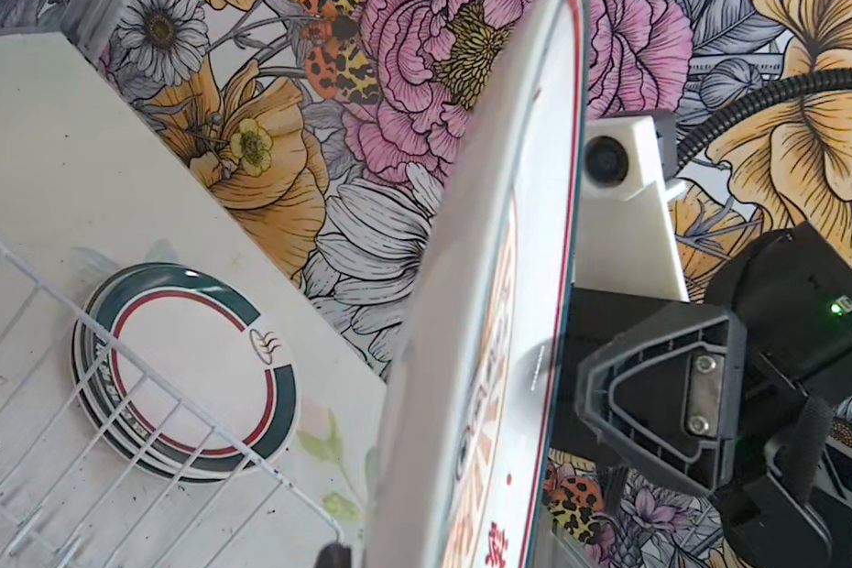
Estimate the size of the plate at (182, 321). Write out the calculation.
Real size ~ 16.8 cm
Opposite edges: (112, 277), (242, 460)
Size in the image = sqrt((242 - 112)**2 + (460 - 277)**2) = 224 px
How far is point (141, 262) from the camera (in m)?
0.566
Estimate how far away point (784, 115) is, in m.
0.553
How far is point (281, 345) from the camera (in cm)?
56.4
